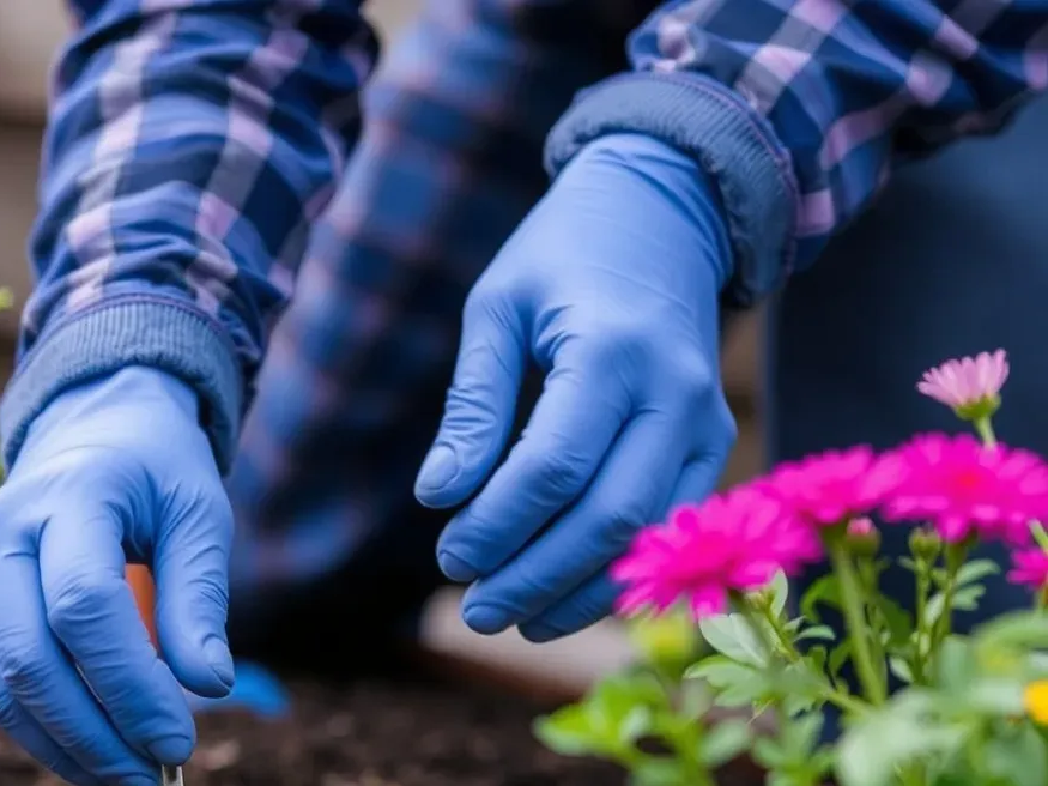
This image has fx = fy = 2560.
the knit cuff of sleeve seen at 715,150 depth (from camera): 969 mm
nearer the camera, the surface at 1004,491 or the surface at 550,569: The surface at 1004,491
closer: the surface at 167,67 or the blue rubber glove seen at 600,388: The blue rubber glove seen at 600,388
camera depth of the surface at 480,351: 909 mm
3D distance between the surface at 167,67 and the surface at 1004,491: 524 mm
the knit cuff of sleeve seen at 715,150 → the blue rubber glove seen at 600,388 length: 132 mm
